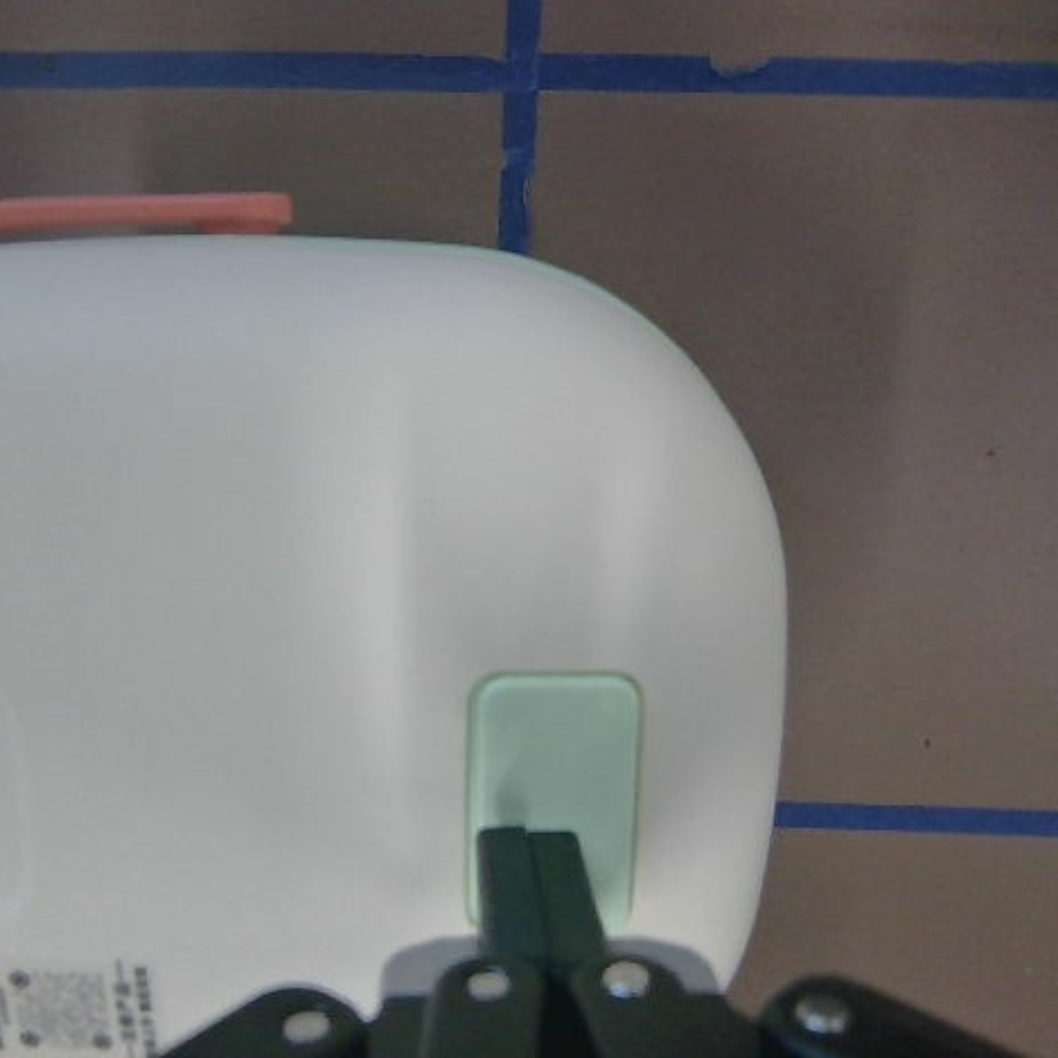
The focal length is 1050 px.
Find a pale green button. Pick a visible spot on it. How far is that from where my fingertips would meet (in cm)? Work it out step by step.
Where the fingertips would meet: at (526, 894), depth ~ 16.0 cm
Pale green button: at (551, 736), depth ~ 15.4 cm
Forward = object depth - fingertip depth = 15.4 - 16.0 = -0.6 cm
Right of the fingertips ~ 0.3 cm
Down from the fingertips ~ -2.5 cm
Distance = sqrt(forward**2 + right**2 + down**2) = sqrt((-0.6)**2 + 0.3**2 + (-2.5)**2) = 2.6 cm
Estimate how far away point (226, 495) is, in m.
0.15
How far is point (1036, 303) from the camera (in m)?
0.31
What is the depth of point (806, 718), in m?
0.35
